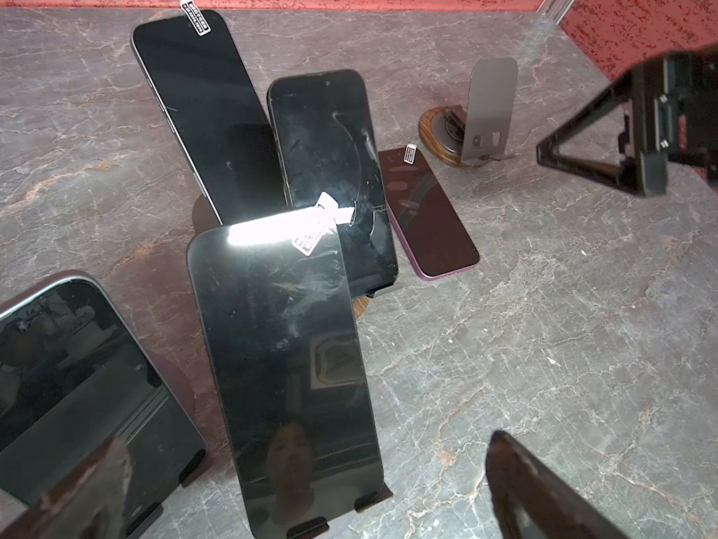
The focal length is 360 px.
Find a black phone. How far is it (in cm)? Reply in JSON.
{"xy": [434, 236], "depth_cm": 35.6}
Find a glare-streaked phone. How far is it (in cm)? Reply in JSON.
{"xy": [43, 380], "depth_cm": 14.6}
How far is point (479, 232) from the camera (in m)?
0.380
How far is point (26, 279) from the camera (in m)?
0.281
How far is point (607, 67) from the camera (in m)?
0.634
